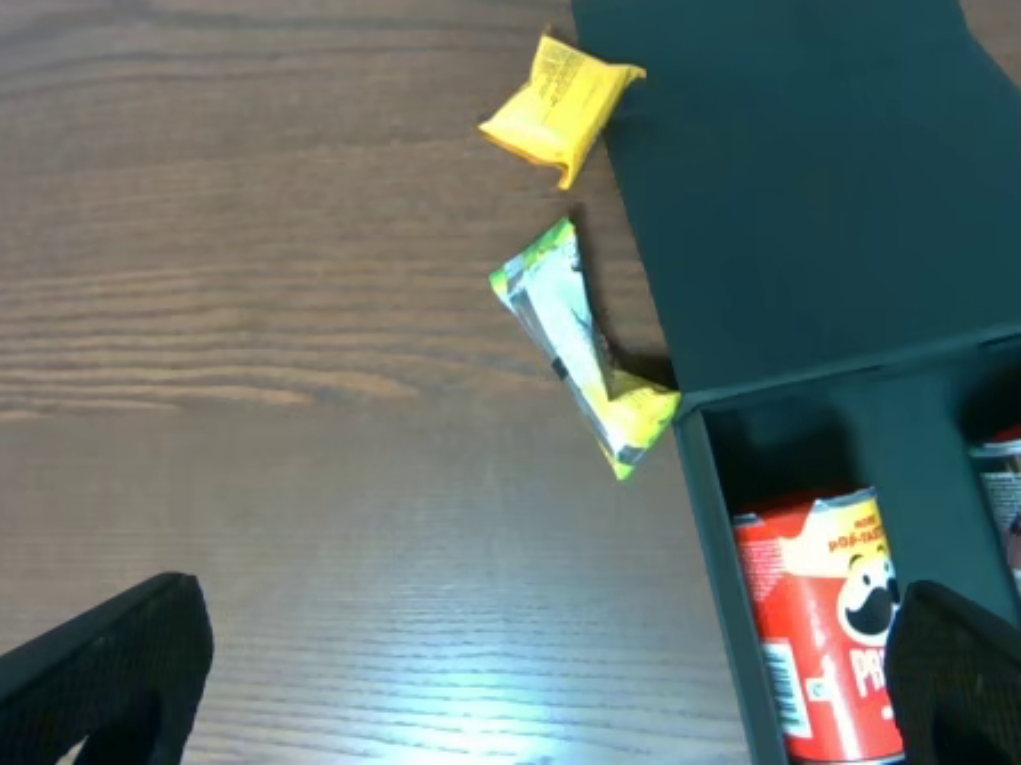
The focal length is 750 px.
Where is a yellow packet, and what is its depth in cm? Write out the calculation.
Pixel: (549, 122)
Endpoints: (524, 157), (593, 58)
Size in pixels = √((593 - 524)² + (157 - 58)²) = 121 px
Actual size ≈ 6.2 cm
Depth = focal length × actual size / size in pixels = 750 × 6.2 / 121 = 38.4 cm
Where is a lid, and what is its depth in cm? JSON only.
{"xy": [873, 218], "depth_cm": 33.0}
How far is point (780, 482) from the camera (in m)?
0.364
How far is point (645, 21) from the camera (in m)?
0.407
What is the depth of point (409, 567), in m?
0.378
